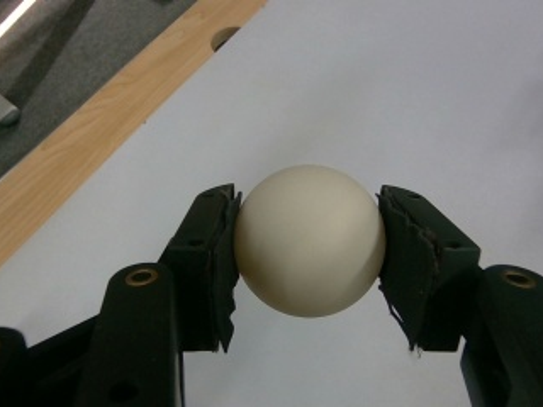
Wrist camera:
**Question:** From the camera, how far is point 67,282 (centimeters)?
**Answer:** About 31.1 centimeters.

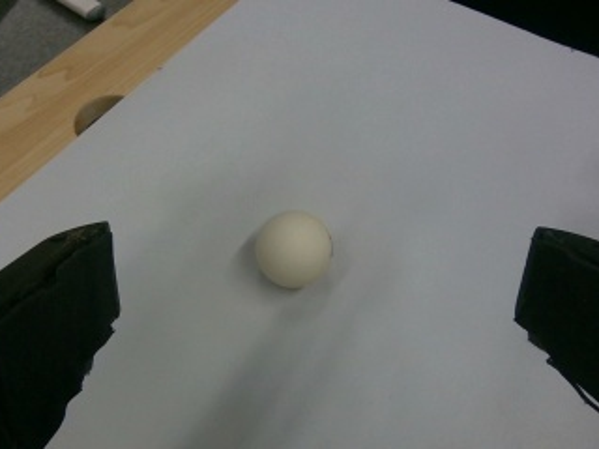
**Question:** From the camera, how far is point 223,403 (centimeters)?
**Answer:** About 19.6 centimeters.

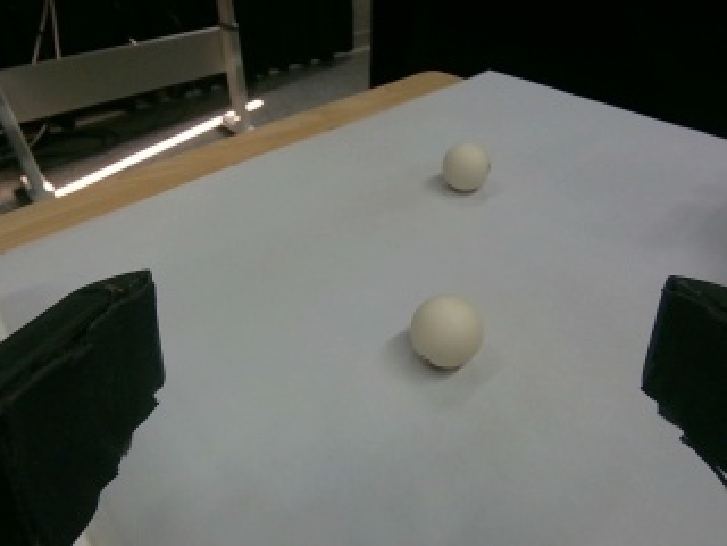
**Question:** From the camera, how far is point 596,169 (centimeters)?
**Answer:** About 46.6 centimeters.

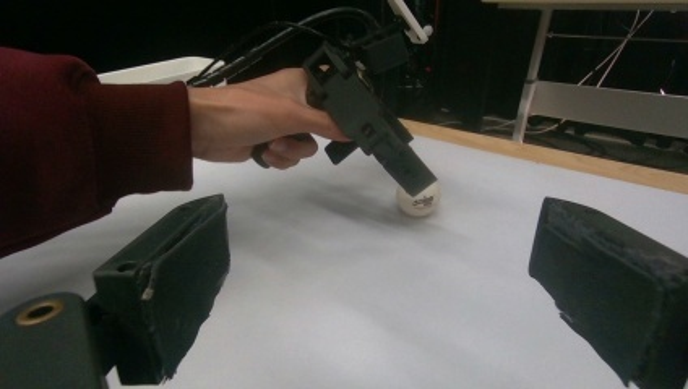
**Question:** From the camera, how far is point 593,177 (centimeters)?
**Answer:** About 38.2 centimeters.

